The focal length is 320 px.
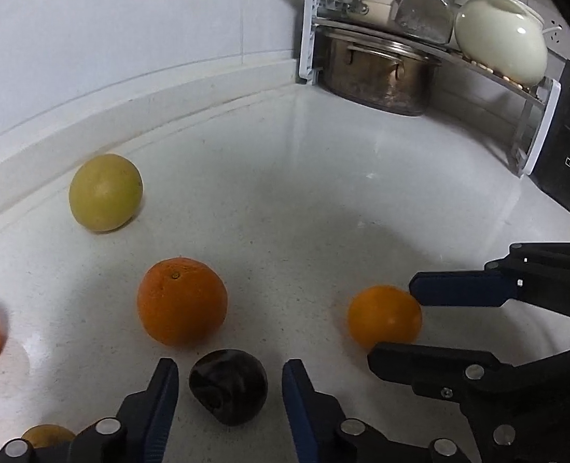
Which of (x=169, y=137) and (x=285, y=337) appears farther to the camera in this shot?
(x=169, y=137)

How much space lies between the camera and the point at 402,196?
0.868 ft

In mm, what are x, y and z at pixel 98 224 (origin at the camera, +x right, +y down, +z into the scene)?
(-112, -8, 171)

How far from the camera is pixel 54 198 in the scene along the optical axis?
0.696ft

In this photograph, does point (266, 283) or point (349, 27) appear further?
point (349, 27)

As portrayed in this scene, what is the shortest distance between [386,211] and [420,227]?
30mm

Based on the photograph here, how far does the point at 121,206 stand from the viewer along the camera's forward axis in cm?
17.3

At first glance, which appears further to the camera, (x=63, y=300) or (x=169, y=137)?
(x=169, y=137)

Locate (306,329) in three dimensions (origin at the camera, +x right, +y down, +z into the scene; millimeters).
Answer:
(11, 47, 151)

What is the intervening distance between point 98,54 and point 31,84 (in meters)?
0.071

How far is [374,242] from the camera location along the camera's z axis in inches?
8.24

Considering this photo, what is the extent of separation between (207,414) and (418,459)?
0.282ft

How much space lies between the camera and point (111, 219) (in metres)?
0.173

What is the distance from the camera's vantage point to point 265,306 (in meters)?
0.158

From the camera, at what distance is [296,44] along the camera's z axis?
1.640 ft

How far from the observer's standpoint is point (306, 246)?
0.197m

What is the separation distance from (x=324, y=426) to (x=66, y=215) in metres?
0.222

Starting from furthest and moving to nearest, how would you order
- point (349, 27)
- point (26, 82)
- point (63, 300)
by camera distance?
1. point (349, 27)
2. point (26, 82)
3. point (63, 300)

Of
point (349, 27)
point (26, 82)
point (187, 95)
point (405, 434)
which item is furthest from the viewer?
point (349, 27)

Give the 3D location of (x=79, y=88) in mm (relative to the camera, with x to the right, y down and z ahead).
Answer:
(-182, -145, 234)

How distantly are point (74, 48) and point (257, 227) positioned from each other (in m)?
0.236

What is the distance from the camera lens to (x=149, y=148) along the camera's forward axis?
0.926 feet
